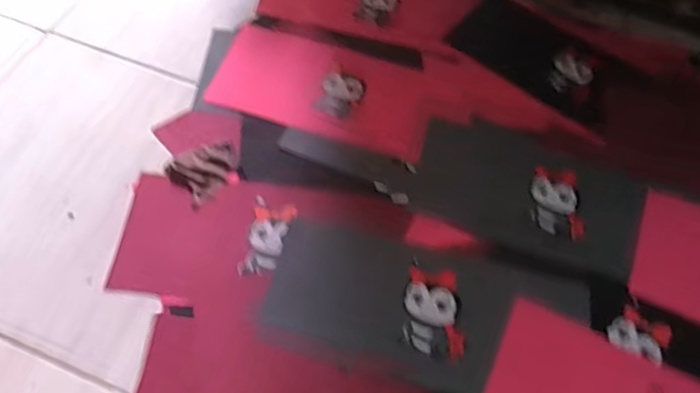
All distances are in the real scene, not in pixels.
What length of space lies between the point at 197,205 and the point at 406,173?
0.844ft

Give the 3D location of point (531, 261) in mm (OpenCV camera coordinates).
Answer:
(201, 73, 681)

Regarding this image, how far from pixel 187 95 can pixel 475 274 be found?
428 millimetres

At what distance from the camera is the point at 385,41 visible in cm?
85.0

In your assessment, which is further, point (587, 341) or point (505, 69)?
point (505, 69)

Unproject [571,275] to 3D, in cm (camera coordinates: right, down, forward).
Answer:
(24.4, 8.7, 68.1)

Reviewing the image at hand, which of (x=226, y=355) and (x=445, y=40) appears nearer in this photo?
(x=226, y=355)

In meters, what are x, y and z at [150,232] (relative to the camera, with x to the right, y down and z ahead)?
(-0.228, 0.041, 0.644)

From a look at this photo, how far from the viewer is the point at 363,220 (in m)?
0.710

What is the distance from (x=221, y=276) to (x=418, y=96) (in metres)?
0.353

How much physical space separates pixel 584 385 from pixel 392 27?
0.539m

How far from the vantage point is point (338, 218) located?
712 millimetres

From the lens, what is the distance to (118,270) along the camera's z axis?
61.7cm

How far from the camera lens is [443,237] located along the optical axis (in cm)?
69.2

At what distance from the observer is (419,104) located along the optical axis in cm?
77.3

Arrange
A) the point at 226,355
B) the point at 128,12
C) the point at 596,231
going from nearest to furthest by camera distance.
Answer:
the point at 226,355 → the point at 596,231 → the point at 128,12

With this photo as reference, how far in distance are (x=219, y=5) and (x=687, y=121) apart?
677 mm

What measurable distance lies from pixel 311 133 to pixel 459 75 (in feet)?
0.732

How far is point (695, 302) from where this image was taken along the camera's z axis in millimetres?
754

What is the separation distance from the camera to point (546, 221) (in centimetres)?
72.4

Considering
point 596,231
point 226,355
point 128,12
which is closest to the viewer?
point 226,355

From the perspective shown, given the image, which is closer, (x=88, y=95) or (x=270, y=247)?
(x=270, y=247)

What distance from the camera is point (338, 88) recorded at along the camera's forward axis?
2.591 ft
